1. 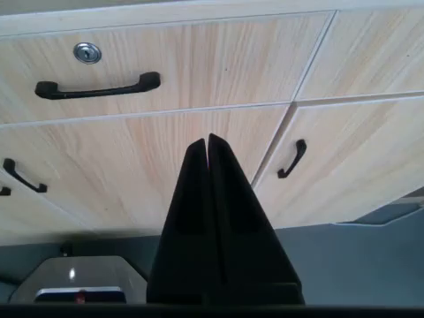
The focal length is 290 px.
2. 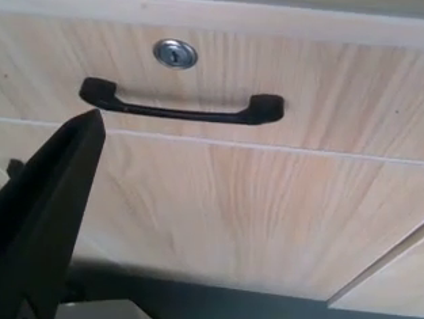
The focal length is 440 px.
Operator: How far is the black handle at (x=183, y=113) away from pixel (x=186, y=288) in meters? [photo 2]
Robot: 0.792
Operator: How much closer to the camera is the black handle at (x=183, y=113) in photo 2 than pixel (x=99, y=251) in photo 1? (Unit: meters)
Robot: 0.669
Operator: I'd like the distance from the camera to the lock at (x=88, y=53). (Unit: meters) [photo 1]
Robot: 0.249
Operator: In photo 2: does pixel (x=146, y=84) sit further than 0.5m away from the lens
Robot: No
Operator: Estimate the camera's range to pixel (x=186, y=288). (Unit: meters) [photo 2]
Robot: 1.001
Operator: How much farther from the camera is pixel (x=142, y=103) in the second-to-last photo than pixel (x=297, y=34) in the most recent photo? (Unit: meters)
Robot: 0.115
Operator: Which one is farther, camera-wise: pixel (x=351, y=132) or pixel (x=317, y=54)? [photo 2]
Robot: pixel (x=351, y=132)
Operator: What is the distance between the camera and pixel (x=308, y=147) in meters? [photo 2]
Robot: 0.319
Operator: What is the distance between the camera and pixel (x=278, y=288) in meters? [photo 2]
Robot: 0.895
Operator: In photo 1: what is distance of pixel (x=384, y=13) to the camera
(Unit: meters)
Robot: 0.276
